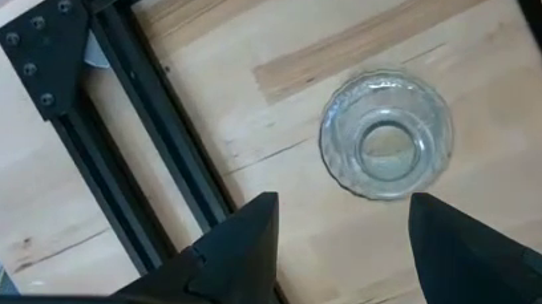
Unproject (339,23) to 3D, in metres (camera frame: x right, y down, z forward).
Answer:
(0.040, -0.075, 0.245)

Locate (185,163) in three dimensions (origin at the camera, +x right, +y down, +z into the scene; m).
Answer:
(-0.052, 0.007, 0.271)

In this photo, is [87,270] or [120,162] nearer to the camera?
[120,162]

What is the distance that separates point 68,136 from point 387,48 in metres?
0.202

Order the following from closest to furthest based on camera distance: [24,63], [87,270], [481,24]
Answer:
1. [481,24]
2. [24,63]
3. [87,270]

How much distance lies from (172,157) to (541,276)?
0.228 metres

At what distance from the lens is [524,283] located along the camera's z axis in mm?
61

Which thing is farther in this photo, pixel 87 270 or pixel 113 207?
pixel 87 270

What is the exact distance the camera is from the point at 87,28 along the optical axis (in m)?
0.256

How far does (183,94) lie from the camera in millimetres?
277

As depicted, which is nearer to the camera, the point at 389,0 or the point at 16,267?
the point at 389,0

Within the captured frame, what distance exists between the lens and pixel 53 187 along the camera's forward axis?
0.313 m

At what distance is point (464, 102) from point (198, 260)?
0.707 ft

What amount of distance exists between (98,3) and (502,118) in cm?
24.4

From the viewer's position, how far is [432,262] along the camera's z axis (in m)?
0.089

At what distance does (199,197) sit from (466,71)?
6.96 inches

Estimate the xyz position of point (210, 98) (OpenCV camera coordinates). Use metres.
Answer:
(-0.037, -0.034, 0.274)

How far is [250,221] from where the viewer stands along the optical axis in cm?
8.8

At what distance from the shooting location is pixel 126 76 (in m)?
0.261

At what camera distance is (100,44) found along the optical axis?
0.852ft

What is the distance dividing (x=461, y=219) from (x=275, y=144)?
191mm

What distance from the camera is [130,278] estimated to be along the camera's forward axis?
1.040ft

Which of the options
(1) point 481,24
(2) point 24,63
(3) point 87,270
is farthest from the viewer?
(3) point 87,270
